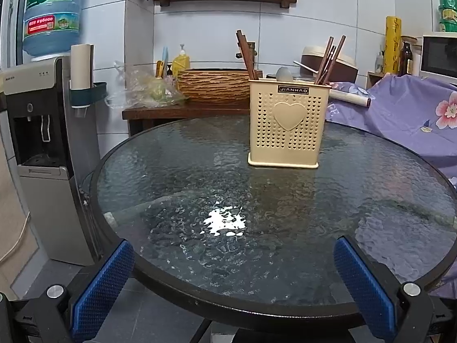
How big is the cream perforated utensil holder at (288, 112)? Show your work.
Actual span ~ 13.2 cm
Edges: (250, 121), (324, 125)
Apparent span = sqrt((324 - 250)**2 + (125 - 121)**2) = 74 px
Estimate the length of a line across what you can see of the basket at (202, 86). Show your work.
Actual span ~ 13.3 cm
Edges: (213, 70), (213, 103)
Apparent span = 103 - 70 = 33 px
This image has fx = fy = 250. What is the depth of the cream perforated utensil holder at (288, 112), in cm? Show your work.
Distance = focal length * actual span / apparent span = 250 * 13.2 / 74 = 44.6 cm
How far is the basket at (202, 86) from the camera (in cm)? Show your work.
Distance = focal length * actual span / apparent span = 250 * 13.3 / 33 = 100.8 cm
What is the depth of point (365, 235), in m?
0.276
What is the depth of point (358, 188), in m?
0.390
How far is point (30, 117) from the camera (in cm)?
72.0
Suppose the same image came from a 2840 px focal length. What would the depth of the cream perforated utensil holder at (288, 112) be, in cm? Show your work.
Distance = focal length * actual span / apparent span = 2840 * 13.2 / 74 = 506.6 cm
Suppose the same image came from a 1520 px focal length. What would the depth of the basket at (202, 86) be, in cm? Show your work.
Distance = focal length * actual span / apparent span = 1520 * 13.3 / 33 = 612.6 cm
